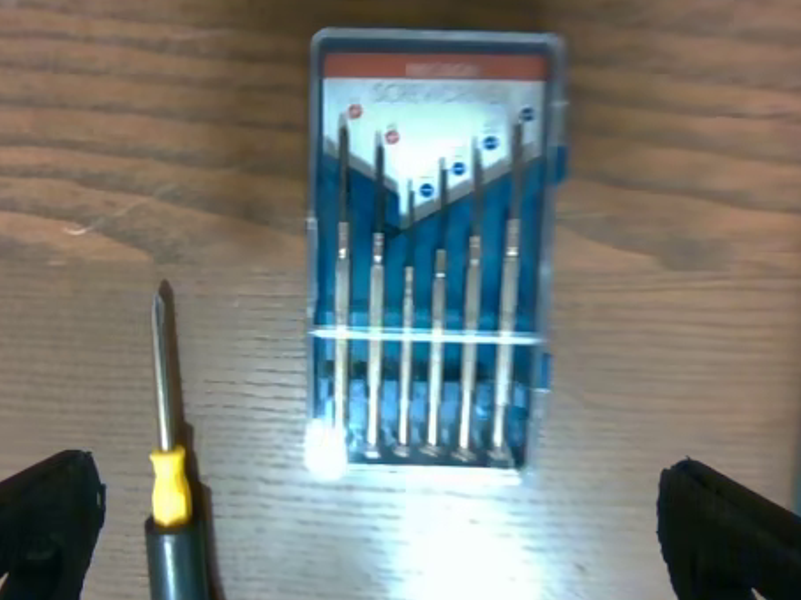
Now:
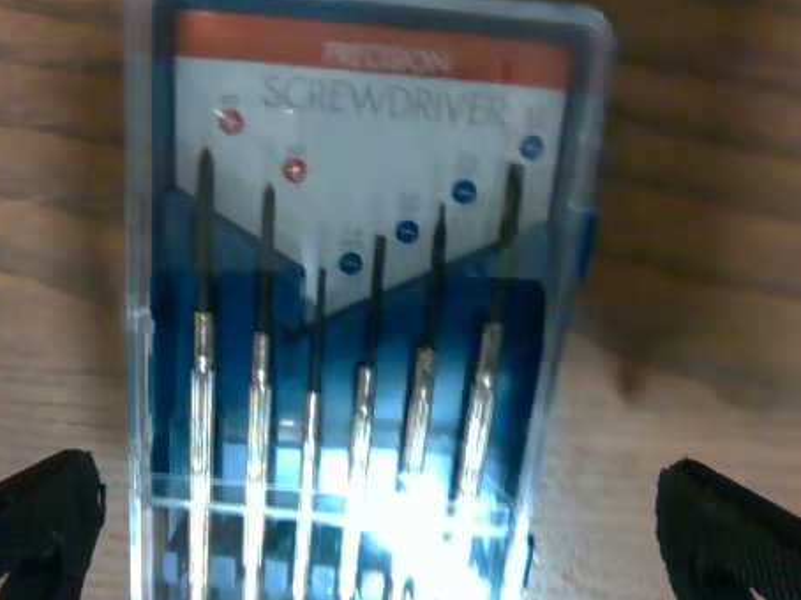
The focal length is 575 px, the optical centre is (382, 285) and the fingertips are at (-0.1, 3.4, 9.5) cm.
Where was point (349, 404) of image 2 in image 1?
[430, 274]
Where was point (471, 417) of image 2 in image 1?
[504, 278]
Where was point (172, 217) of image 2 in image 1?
[325, 169]
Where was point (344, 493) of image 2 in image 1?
[430, 331]
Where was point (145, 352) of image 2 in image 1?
[310, 247]
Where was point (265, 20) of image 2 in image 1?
[373, 54]
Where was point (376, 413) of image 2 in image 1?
[447, 278]
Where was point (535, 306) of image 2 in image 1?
[536, 206]
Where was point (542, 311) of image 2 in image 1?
[541, 209]
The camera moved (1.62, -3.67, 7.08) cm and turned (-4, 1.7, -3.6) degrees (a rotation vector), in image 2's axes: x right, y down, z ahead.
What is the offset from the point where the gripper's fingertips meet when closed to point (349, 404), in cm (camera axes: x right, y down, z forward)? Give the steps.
Match in image 1: (430, 274)
Lens distortion: small
Corrected for the turn = (430, 274) rotated by (4, -1.7, 3.6) degrees = (415, 236)
Shift in y = 236 - 404 = -168 px
Pixels from centre = 236 - 285 = -49 px
Depth = (focal length × move down - pixels from centre × move ahead) / shift = (575 × (-3.67) - (-49) × 7.08) / (-168) = (-2110.25 - (-346.92)) / (-168) = -1763.33 / (-168) = 10.5 cm
Right of the camera = (x - centre x) × depth / focal length = (349 - 382) × 10.5 / 575 = -0.6 cm
Down from the camera = (y - centre y) × depth / focal length = (404 - 285) × 10.5 / 575 = 2.2 cm
Offset = (right, down, depth) - fingertips = (-0.6, 2.2, 10.5) - (-0.1, 3.4, 9.5) = (-0.5, -1.2, 1.0) cm
Between the fingers? maybe
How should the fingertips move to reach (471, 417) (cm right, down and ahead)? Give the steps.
Match in image 1: (504, 278)
Lens distortion: small
Corrected for the turn = (504, 278) rotated by (4, -1.7, 3.6) degrees = (488, 245)
Shift in y = 245 - 417 = -172 px
Pixels from centre = 245 - 285 = -40 px
Depth = (focal length × move down - pixels from centre × move ahead) / shift = (575 × (-3.67) - (-40) × 7.08) / (-172) = (-2110.25 - (-283.2)) / (-172) = -1827.05 / (-172) = 10.6 cm
Right of the camera = (x - centre x) × depth / focal length = (471 - 382) × 10.6 / 575 = 1.6 cm
Down from the camera = (y - centre y) × depth / focal length = (417 - 285) × 10.6 / 575 = 2.4 cm
Offset = (right, down, depth) - fingertips = (1.6, 2.4, 10.6) - (-0.1, 3.4, 9.5) = (1.7, -1.0, 1.1) cm
Between the fingers? maybe
